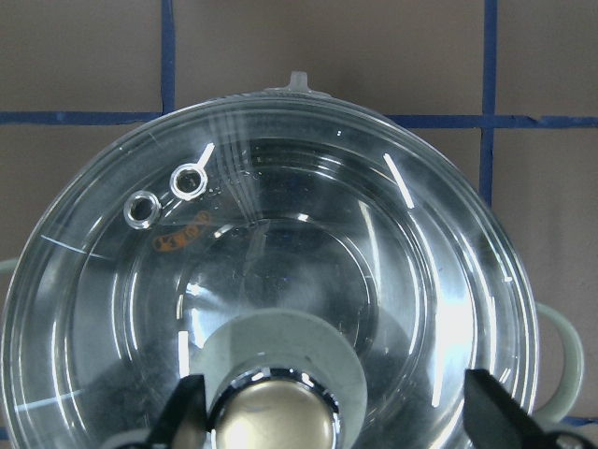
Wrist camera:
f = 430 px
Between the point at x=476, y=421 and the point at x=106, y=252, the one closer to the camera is the point at x=476, y=421.
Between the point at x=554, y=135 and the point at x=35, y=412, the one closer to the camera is the point at x=35, y=412.
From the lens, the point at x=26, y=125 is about 0.316 metres away.
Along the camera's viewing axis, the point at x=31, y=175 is 0.319 metres out.
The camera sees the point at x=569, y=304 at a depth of 0.340 metres.
